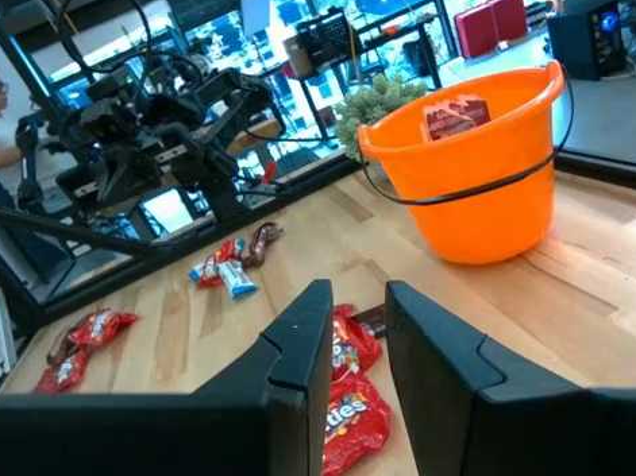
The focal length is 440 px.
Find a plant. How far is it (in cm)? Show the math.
Position in the image: (366, 105)
Edges: (340, 141), (401, 78)
Apparent size = √((401 − 340)² + (141 − 78)²) = 88 px
Real size ≈ 12.2 cm
Distance from the camera = focal length × real size ÷ apparent size = 440 × 12.2 ÷ 88 = 61.0 cm
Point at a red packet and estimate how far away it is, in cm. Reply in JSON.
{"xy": [358, 410], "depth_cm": 29.6}
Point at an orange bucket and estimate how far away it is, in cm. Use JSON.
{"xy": [481, 228], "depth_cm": 35.4}
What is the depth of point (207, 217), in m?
0.808
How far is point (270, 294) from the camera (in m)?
0.503
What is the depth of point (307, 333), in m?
0.076
